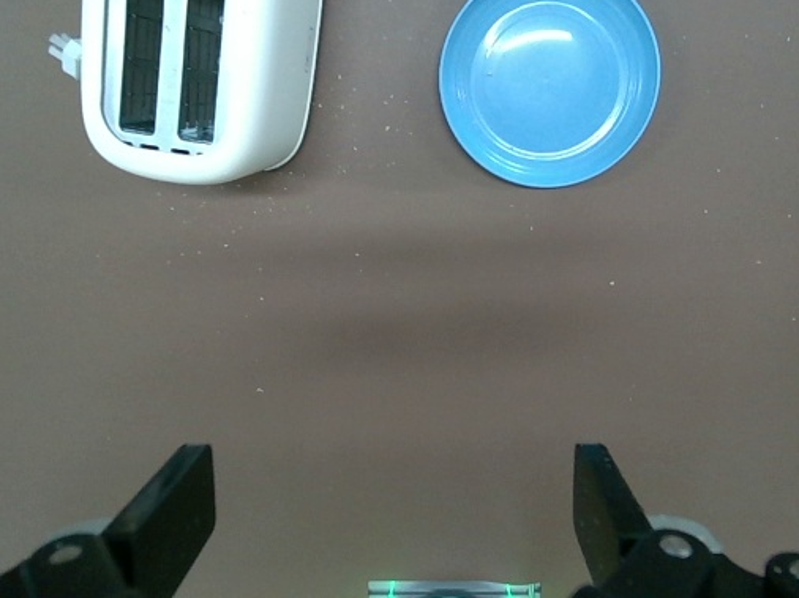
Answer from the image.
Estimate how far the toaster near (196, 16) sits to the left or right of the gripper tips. left 15.8 cm
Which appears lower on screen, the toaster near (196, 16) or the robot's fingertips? the robot's fingertips
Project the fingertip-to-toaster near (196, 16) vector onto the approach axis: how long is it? 28.0 cm
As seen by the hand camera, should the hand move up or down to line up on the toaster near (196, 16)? up
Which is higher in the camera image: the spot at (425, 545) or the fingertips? the fingertips
